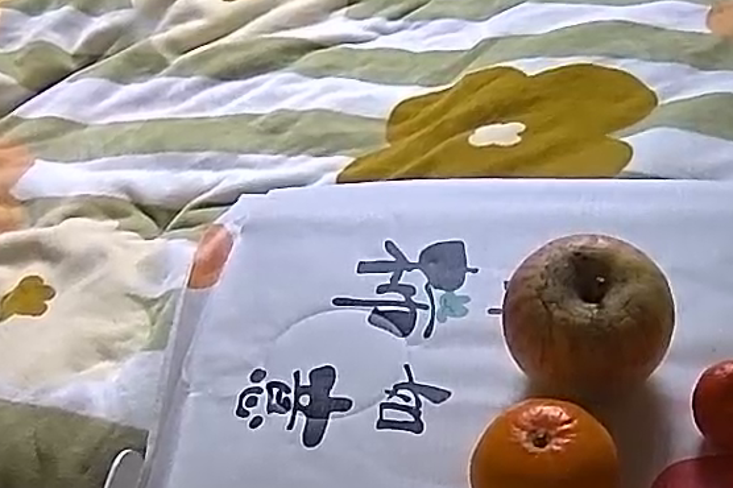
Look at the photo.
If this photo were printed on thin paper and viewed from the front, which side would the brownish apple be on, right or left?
Right.
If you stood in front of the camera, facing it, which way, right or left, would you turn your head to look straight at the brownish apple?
Left.
